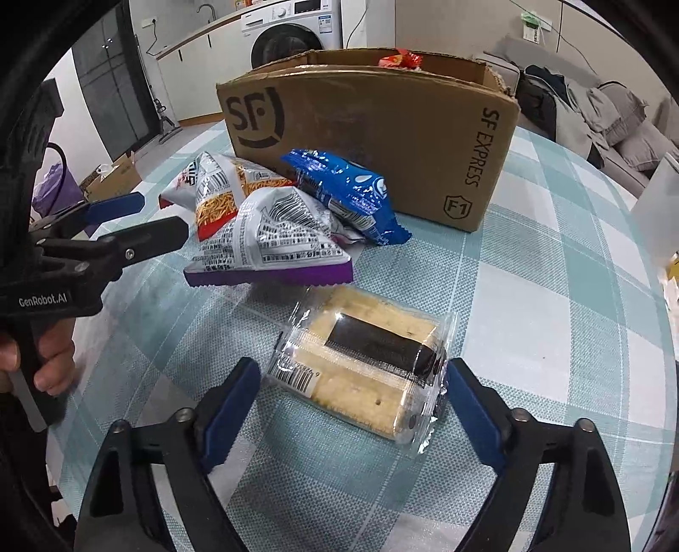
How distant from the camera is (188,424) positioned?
0.208ft

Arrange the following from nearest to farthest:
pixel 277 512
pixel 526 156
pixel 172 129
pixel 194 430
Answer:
pixel 194 430 < pixel 277 512 < pixel 526 156 < pixel 172 129

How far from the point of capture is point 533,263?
0.515 feet

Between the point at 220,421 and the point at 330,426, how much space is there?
0.181 feet

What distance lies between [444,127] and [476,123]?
18 mm

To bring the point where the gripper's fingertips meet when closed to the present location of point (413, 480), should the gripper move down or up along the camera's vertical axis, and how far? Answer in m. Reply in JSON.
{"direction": "down", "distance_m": 0.049}

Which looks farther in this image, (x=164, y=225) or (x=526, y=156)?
(x=526, y=156)

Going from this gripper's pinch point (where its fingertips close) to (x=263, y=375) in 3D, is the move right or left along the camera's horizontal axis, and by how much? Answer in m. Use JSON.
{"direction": "left", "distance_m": 0.047}

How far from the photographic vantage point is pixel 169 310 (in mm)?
149

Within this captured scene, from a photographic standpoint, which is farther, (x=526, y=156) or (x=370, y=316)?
(x=526, y=156)

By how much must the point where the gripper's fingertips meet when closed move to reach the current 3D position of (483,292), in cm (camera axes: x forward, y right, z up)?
(1.7, 7.9, 3.8)

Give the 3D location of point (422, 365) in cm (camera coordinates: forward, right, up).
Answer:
(11.1, 3.1, -3.2)

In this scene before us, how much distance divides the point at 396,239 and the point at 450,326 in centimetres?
6.1

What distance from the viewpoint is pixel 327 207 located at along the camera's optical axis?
0.424 ft

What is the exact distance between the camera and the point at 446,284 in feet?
0.49

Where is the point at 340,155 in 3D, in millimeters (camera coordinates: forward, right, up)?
(155, -8, 92)

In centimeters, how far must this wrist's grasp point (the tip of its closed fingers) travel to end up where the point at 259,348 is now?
5.2

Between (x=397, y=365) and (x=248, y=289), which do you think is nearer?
(x=397, y=365)

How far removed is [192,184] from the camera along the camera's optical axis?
150 millimetres

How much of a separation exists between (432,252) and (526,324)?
0.08 metres

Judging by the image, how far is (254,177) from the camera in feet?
0.49

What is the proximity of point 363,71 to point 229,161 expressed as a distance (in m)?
0.10

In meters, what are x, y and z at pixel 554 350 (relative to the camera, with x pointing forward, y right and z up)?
(0.122, 0.124, -0.035)

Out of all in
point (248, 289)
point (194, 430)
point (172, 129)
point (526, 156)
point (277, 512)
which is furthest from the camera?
point (172, 129)

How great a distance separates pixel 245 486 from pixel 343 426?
60 mm

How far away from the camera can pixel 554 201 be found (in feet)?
0.65

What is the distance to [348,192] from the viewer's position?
0.12 meters
